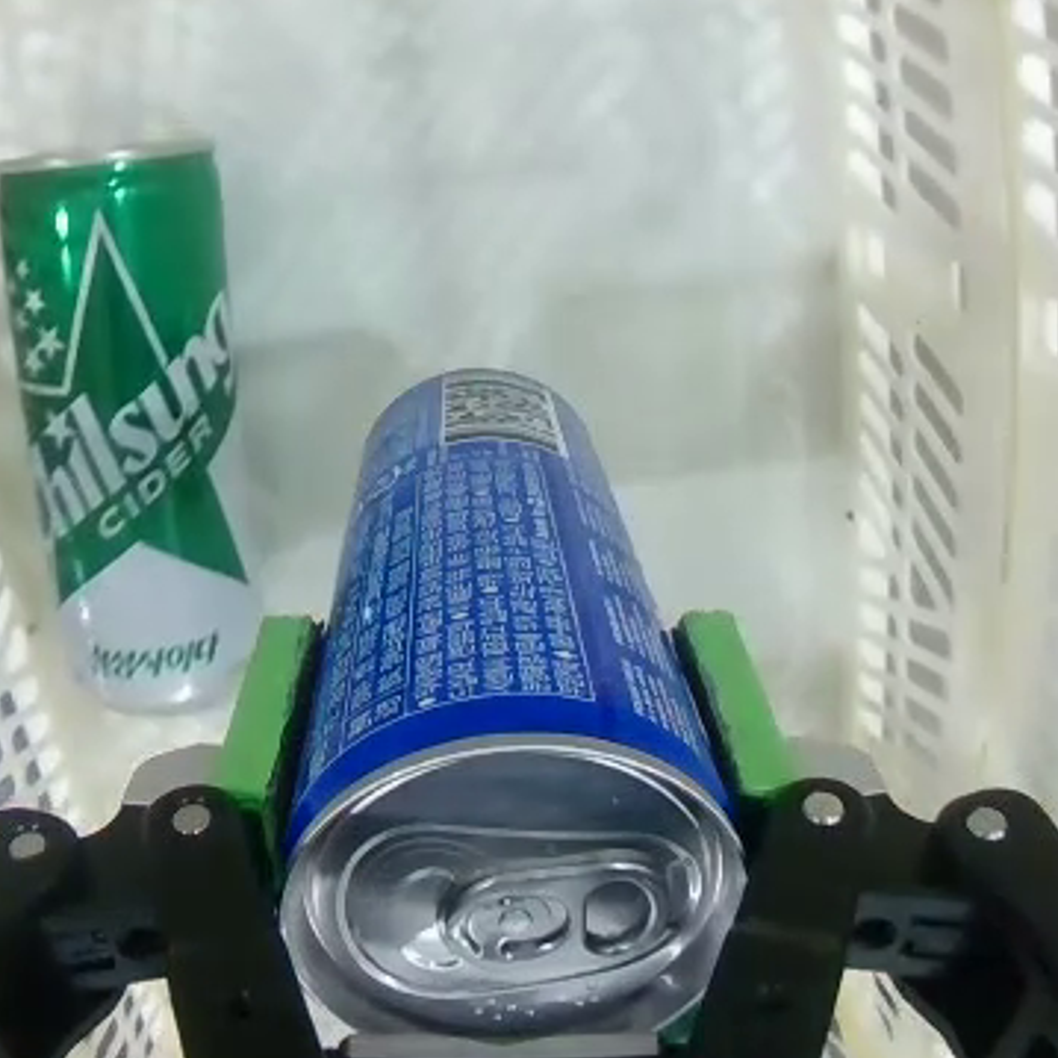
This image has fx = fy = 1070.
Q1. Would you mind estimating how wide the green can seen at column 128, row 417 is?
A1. About 1.8 in

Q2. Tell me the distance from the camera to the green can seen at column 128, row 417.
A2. About 8.9 in

